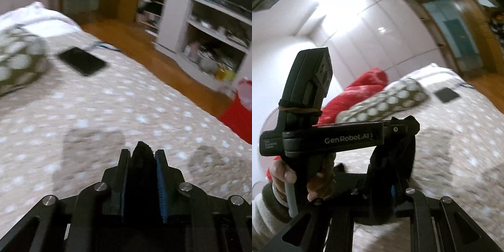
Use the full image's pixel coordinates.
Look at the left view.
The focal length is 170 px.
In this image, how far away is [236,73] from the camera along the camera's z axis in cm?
113.9

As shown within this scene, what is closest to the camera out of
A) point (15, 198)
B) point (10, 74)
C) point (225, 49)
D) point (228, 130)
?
point (15, 198)

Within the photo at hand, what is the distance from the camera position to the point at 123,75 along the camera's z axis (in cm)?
37.7

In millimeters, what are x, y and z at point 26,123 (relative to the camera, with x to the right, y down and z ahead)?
(-185, -2, 275)

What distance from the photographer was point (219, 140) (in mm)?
287

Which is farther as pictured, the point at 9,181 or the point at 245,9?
the point at 245,9

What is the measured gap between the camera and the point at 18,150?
0.792 ft

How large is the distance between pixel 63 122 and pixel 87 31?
216.8 cm

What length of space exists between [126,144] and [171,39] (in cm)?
153.7

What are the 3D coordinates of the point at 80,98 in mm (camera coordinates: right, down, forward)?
(-91, -52, 323)

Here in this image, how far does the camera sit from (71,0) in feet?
7.489

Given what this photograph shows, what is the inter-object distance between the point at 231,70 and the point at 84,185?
1421mm

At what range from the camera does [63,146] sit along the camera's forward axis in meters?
0.255

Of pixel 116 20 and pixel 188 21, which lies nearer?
pixel 188 21

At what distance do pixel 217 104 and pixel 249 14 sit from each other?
35.59 inches

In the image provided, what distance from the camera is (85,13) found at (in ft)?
8.366

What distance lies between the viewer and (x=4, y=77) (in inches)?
10.52
